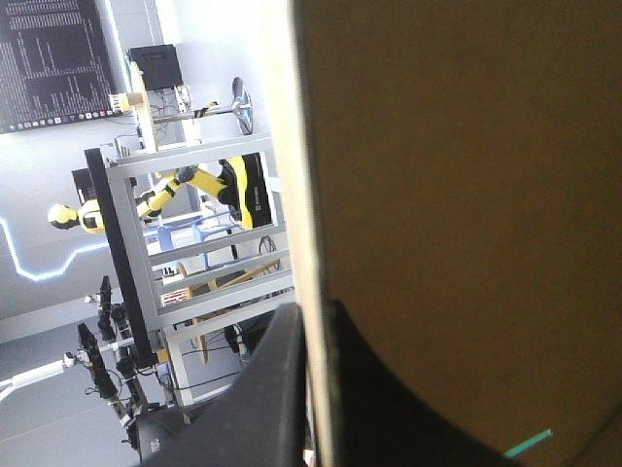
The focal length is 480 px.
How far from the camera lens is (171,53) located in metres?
4.44

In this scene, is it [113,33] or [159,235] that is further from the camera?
[113,33]

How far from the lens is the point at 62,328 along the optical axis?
4327 millimetres

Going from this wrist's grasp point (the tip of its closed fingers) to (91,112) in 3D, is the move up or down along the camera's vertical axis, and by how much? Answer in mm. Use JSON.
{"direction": "up", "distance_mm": 925}

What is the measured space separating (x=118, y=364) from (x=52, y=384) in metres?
2.56

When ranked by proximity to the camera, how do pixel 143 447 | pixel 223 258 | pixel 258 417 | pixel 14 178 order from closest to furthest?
pixel 258 417
pixel 143 447
pixel 223 258
pixel 14 178

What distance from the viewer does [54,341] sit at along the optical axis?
4.17 metres

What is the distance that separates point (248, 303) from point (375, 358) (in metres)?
1.91

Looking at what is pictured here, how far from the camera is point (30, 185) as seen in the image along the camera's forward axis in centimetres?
430.3

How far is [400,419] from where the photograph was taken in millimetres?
68

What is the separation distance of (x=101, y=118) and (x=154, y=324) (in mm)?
3377

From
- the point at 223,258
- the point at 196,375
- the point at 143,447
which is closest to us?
the point at 143,447

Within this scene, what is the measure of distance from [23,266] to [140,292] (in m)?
3.35

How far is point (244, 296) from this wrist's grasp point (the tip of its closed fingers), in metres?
1.66

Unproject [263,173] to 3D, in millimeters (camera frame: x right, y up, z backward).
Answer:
(-255, 210, -2824)

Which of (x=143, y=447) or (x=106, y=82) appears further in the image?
(x=106, y=82)

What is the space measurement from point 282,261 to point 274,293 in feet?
2.06

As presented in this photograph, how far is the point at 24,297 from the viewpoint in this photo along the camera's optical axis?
4355 millimetres

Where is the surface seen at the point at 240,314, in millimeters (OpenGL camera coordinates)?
(-257, -408, -1859)

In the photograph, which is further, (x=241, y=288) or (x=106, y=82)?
(x=106, y=82)

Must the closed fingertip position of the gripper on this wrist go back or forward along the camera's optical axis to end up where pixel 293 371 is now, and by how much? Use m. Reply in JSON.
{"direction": "back", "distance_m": 0.035}

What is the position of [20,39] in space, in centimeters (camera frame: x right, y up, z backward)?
(-250.0, 148.6, -424.5)

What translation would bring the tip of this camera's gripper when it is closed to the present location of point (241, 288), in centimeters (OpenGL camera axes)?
(-24.0, -25.6, -162.5)

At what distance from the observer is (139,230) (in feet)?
5.40

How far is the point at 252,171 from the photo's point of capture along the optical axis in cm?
284.4

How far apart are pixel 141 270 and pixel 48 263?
3297mm

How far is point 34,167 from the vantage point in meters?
4.31
